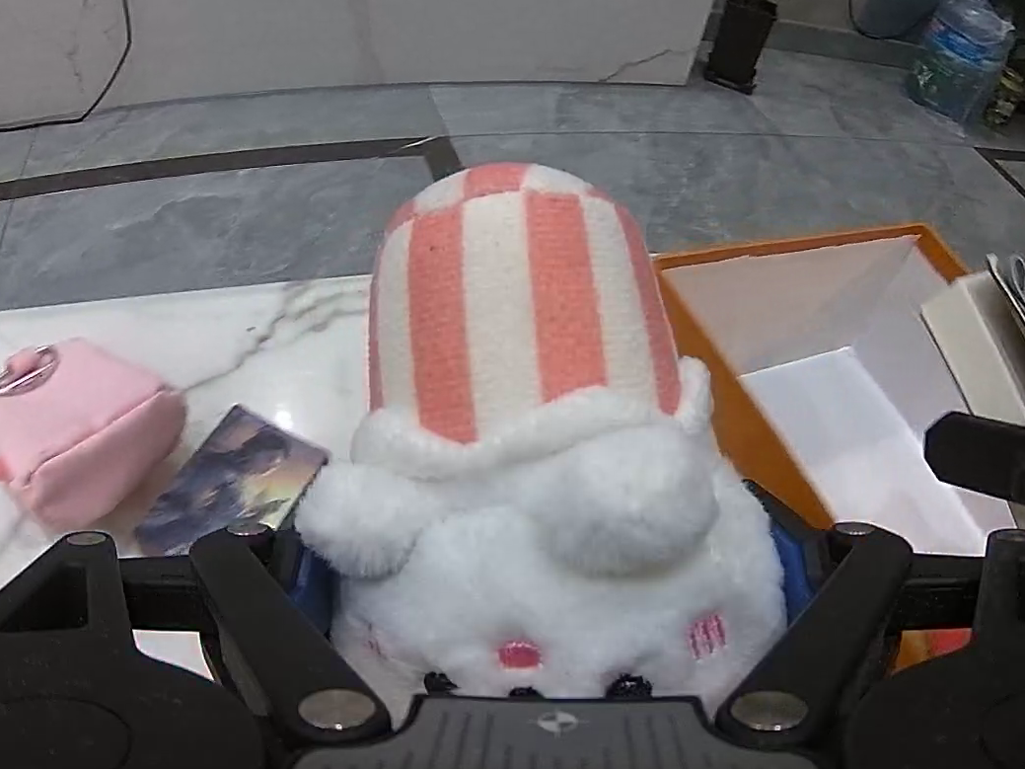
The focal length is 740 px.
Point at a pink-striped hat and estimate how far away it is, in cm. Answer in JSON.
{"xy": [515, 290], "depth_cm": 10.6}
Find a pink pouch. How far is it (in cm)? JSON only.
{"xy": [77, 420], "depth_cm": 26.6}
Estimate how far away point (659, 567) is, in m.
0.09
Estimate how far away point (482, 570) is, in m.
0.09
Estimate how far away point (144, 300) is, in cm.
39.7
